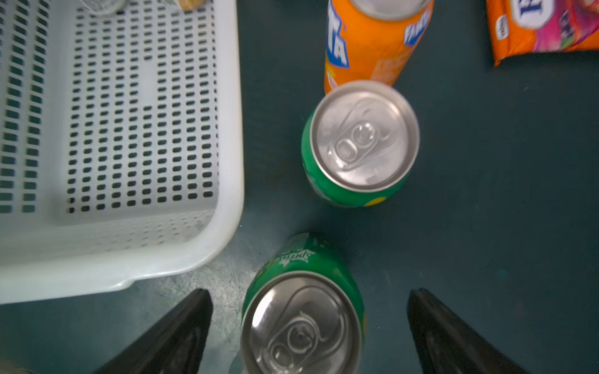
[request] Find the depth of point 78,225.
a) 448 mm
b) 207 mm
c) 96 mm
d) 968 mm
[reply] b
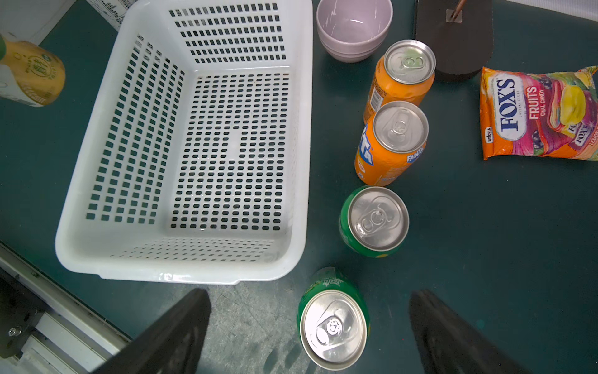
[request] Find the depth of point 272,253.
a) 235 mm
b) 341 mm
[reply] a
